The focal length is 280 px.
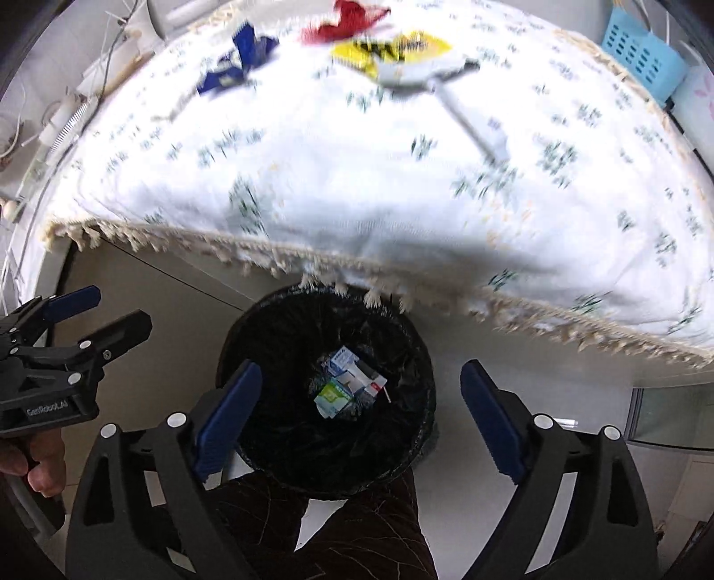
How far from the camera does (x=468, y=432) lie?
0.809 metres

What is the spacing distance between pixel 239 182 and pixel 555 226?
0.542 feet

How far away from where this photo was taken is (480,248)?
0.116m

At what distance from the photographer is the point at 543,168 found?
122 mm

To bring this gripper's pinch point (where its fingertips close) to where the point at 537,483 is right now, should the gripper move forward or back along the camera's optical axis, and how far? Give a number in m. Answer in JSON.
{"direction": "back", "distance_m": 0.085}

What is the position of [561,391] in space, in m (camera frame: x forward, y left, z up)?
(0.822, -0.772, -0.391)

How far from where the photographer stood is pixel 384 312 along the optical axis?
0.317 meters

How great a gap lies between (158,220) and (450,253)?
21.0 cm

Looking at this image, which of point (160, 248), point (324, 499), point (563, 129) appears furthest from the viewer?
point (324, 499)

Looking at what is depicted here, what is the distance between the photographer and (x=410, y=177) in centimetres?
12.2

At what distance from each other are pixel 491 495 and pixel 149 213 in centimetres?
118.1

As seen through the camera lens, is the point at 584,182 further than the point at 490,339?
No

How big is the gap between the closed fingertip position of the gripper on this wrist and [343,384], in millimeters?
350

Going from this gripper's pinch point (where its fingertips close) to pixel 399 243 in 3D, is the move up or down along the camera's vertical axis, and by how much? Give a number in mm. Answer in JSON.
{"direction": "up", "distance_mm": 59}

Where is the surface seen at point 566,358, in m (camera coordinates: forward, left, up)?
(0.849, -0.805, -0.269)

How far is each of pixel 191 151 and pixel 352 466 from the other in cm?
38.9

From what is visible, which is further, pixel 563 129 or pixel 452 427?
pixel 452 427

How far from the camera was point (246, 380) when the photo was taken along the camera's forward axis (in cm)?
9.6

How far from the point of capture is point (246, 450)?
0.968 ft

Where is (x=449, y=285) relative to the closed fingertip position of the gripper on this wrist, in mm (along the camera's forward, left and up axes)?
(22, -47, 40)

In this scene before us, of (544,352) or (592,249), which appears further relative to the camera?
(544,352)

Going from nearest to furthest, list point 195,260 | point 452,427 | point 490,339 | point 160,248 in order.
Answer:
point 160,248
point 195,260
point 452,427
point 490,339

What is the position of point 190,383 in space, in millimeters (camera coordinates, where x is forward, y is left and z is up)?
(572, 442, -234)

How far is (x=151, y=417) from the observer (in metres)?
0.434

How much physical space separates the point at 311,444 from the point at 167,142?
444 millimetres

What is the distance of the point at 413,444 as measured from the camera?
0.282 metres

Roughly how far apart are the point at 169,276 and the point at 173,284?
0.078 ft
